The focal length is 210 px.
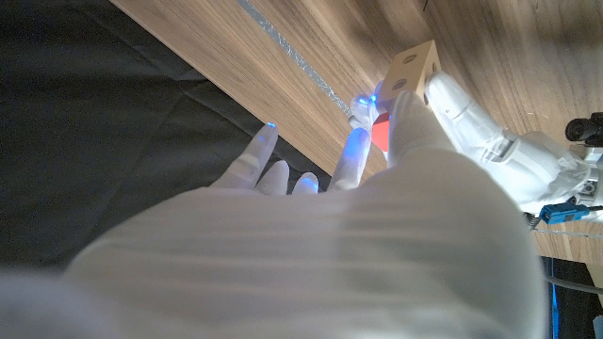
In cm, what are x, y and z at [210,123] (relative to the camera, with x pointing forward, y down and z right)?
(52.7, -12.3, -23.9)

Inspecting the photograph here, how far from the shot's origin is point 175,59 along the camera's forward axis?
0.483 m

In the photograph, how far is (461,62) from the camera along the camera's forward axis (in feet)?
0.898

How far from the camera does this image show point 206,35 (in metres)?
0.397

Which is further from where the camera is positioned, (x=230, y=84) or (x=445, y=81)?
(x=230, y=84)

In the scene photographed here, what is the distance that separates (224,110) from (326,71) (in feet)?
1.012

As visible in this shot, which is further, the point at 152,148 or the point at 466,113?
the point at 152,148

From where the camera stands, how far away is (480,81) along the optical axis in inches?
11.26

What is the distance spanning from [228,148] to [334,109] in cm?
29.3

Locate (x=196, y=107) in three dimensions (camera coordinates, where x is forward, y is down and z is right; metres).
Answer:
(0.509, -0.155, -0.265)

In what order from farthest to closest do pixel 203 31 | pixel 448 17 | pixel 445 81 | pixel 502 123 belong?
pixel 203 31, pixel 502 123, pixel 448 17, pixel 445 81

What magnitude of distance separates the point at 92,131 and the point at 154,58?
0.612ft

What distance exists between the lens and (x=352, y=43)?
0.305 metres

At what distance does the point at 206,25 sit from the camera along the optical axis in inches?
14.83

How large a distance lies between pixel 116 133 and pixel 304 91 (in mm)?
386

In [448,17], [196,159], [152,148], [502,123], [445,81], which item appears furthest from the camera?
[196,159]

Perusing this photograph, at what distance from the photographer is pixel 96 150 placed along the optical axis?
0.399 m

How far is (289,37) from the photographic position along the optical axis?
335mm

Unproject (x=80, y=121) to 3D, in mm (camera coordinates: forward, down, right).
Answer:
(388, -95, -418)

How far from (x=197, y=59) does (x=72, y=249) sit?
41.5 centimetres

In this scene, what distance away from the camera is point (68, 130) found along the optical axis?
1.241ft

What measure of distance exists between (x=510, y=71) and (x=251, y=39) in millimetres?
381

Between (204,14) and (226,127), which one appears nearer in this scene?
(204,14)
